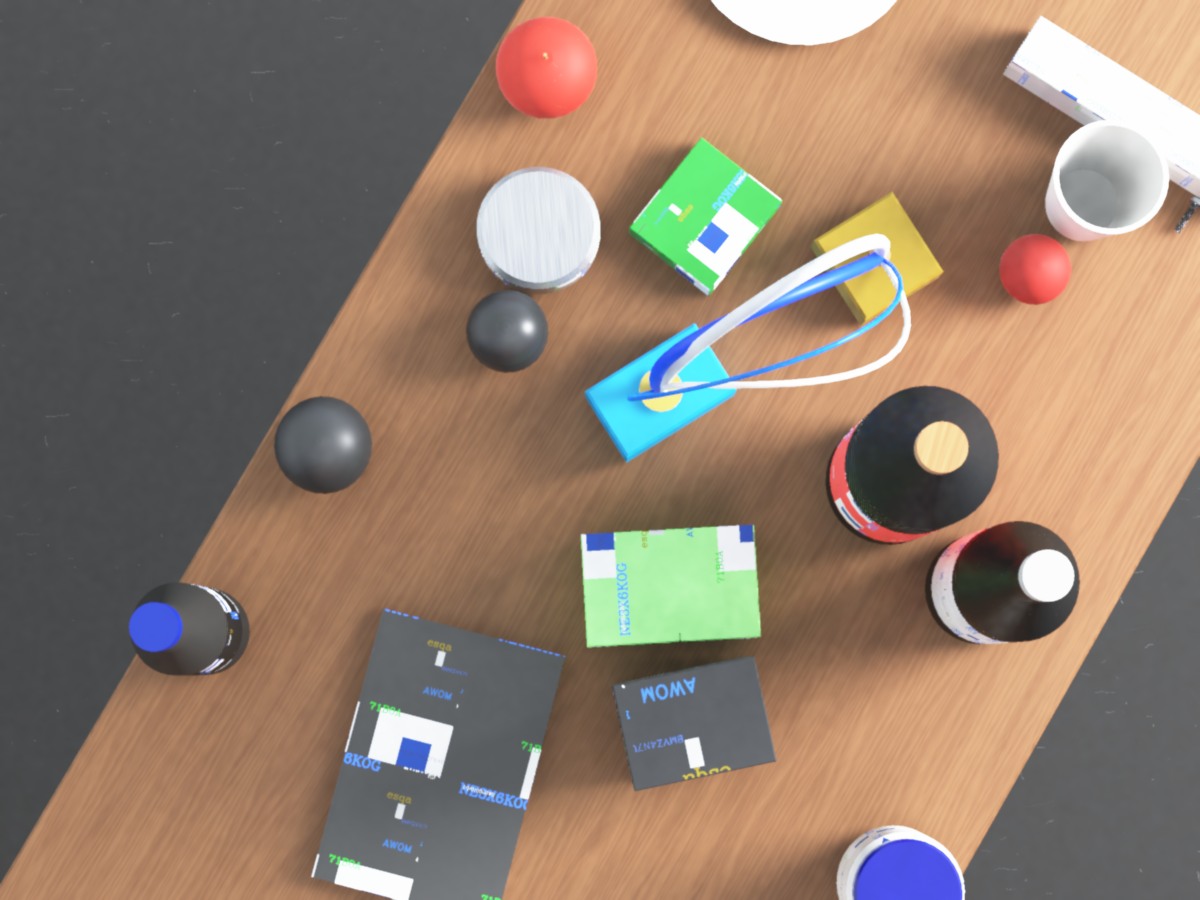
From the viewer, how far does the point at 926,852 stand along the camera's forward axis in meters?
1.841

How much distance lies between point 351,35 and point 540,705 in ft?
3.297

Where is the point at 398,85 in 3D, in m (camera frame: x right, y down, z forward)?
(-0.195, -0.353, 2.732)

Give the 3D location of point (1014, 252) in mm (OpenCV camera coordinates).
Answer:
(284, -135, 1934)

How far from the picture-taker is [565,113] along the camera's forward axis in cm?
194.7

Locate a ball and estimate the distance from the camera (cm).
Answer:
(323,445), 189.7 cm

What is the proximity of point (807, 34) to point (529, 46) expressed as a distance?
0.656 ft

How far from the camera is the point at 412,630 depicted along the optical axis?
6.370 feet

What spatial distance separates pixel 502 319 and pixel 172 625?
0.335 meters

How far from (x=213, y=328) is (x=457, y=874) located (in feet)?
3.037

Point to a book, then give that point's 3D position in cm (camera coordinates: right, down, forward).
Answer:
(438, 763), at (-11.1, 21.5, 193.5)

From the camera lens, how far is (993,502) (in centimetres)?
196.1

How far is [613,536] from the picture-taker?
1.897m

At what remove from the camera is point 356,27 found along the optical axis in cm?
273.6

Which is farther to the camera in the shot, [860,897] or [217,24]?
[217,24]

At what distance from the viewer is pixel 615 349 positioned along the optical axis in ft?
6.459

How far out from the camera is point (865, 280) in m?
1.937

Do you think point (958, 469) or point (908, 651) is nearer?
point (958, 469)

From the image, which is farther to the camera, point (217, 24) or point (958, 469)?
point (217, 24)
